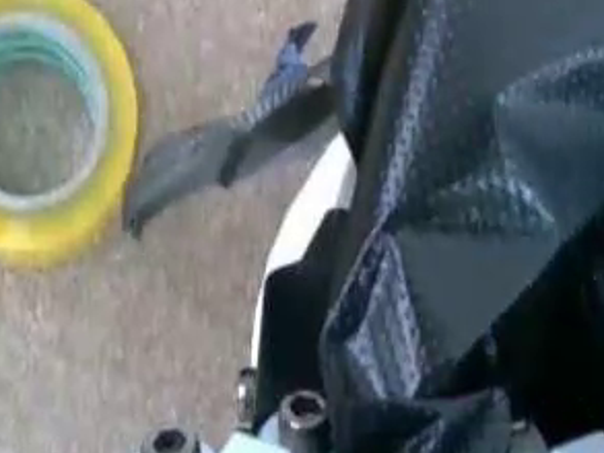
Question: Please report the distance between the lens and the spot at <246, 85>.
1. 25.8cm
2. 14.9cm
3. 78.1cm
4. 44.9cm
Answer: 4

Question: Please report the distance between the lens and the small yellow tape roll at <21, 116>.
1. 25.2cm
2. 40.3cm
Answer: 2

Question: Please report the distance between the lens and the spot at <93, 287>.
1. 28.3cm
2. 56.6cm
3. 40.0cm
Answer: 3

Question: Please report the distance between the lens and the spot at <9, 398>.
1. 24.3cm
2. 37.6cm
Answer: 2

